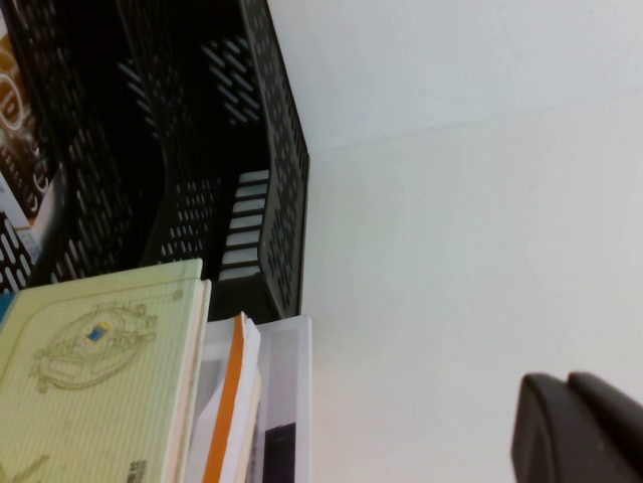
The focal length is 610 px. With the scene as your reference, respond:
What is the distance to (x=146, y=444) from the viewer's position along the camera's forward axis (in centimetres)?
26.1

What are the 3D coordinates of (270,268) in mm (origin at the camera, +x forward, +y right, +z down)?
(401, -32, 9)

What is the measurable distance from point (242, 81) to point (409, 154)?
0.559 ft

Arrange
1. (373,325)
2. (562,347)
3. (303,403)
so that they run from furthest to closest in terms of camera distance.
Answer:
(373,325) > (562,347) > (303,403)

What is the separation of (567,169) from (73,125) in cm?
41.3

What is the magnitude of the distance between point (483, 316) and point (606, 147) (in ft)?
0.700

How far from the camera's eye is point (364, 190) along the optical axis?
0.561 metres

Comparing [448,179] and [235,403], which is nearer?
[235,403]

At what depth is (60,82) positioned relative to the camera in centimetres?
49.1

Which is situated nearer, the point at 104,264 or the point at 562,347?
the point at 562,347

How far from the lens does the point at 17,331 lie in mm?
327

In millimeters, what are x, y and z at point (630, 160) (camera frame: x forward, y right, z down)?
(512, 259, -79)

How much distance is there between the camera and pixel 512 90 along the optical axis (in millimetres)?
576

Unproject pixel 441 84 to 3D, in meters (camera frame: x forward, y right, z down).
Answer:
(0.572, 0.114, -0.160)

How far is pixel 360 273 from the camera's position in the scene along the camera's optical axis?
0.488 m

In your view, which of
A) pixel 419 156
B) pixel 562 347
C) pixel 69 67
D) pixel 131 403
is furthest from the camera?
pixel 419 156

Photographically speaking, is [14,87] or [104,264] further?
[104,264]

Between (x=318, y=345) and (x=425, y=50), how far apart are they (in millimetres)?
287

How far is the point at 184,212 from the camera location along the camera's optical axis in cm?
48.1

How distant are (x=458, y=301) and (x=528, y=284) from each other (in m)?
0.052

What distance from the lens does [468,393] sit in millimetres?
392

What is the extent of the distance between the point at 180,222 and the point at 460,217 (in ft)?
0.748

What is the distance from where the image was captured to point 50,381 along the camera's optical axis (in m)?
0.296
